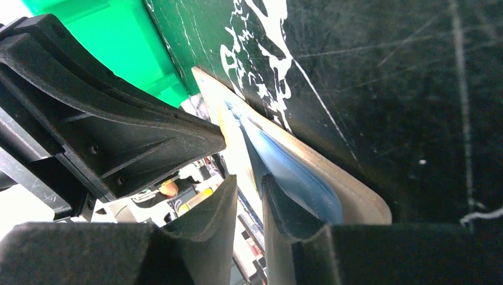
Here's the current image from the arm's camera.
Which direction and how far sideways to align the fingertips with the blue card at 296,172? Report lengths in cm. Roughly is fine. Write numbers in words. right by two centimetres
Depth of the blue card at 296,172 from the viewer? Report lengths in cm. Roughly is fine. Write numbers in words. ten centimetres
